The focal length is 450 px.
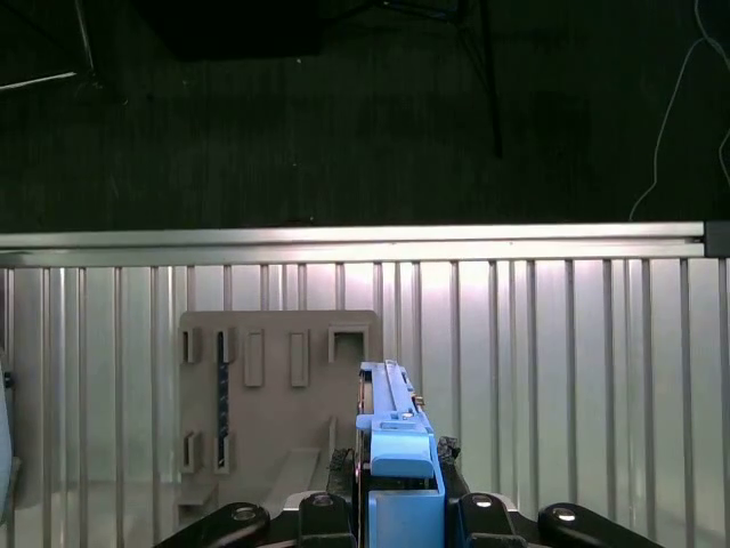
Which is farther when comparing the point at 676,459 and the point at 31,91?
the point at 31,91

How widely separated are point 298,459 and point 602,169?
1.22m

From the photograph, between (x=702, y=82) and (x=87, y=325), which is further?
(x=702, y=82)

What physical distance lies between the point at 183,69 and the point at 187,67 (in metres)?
0.01

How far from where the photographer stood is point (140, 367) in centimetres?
47.6

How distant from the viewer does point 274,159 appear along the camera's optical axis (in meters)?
1.30

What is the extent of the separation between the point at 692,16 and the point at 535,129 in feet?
1.84

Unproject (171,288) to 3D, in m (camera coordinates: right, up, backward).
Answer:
(-0.206, -0.010, -0.478)

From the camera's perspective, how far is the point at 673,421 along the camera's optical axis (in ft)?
1.51

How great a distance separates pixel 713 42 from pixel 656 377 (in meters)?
1.33

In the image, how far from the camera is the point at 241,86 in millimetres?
1306

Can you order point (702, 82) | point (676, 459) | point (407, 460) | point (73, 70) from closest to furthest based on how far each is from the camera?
1. point (407, 460)
2. point (676, 459)
3. point (73, 70)
4. point (702, 82)

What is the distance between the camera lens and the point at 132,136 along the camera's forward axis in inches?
51.73

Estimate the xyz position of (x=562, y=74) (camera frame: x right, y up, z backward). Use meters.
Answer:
(0.567, 0.586, -1.283)

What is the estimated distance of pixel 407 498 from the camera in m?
0.12

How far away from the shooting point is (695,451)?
460mm

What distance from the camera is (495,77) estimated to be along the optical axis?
127.5 cm

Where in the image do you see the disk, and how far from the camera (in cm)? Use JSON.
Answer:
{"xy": [391, 417], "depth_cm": 16.1}
